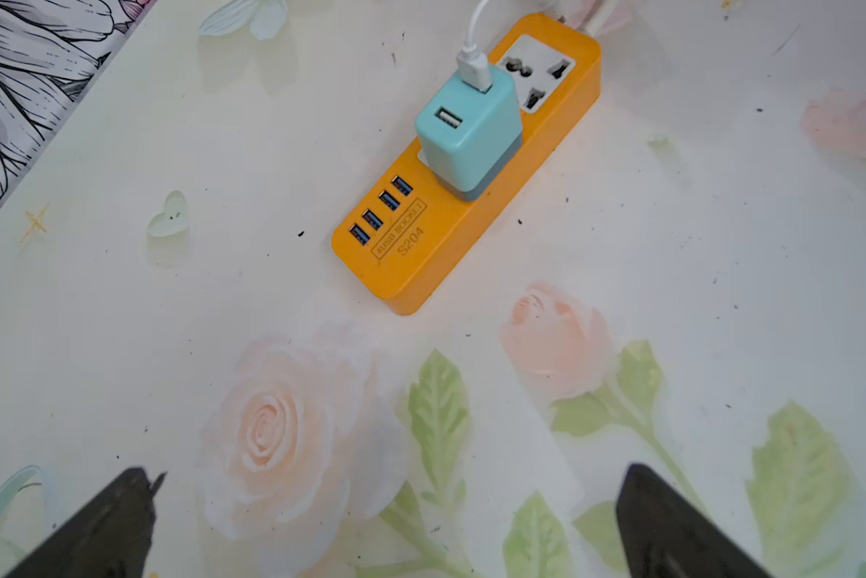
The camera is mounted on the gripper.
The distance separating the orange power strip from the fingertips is 14.2 cm.
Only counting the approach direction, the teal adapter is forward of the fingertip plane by 12.5 cm.
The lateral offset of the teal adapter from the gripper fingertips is 3.0 cm right.
